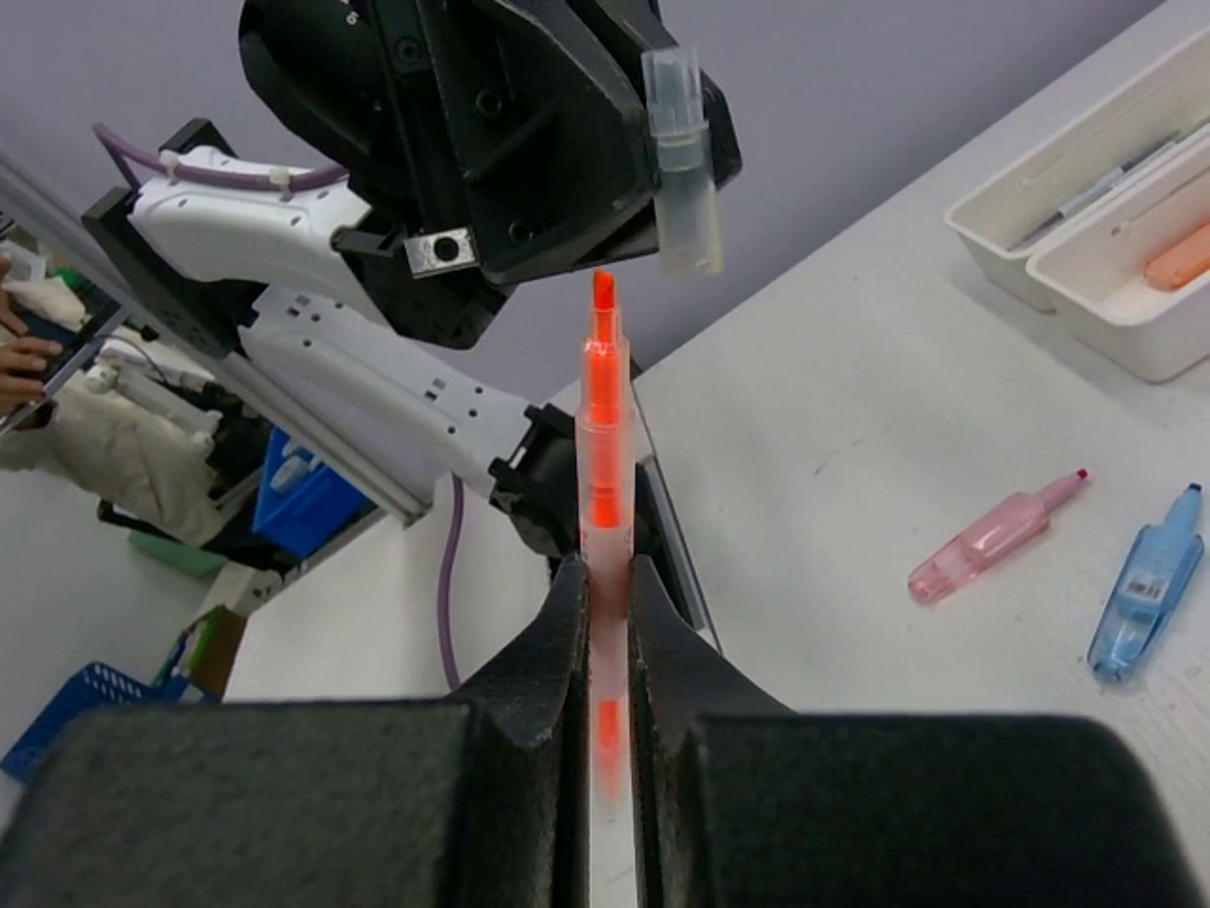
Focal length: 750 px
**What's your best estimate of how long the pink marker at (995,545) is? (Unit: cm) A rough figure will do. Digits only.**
12

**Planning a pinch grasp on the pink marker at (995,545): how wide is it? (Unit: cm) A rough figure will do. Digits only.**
3

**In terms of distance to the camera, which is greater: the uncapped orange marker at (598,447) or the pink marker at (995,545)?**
pink marker

